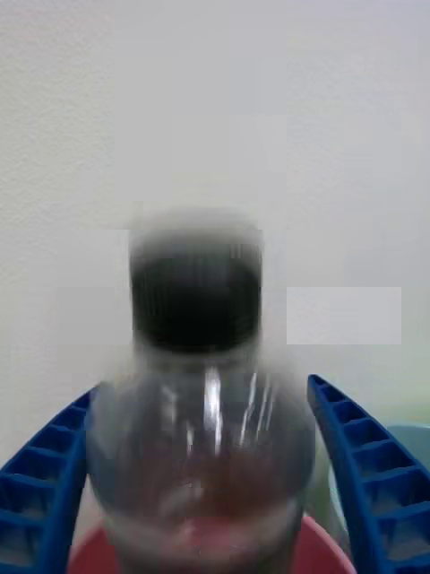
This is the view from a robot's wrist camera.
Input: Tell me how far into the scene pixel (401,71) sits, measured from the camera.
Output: Pixel (401,71) sits about 23.2 cm away.
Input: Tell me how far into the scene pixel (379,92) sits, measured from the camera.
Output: Pixel (379,92) sits about 23.3 cm away.
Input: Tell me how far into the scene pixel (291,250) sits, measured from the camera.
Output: Pixel (291,250) sits about 25.1 cm away.
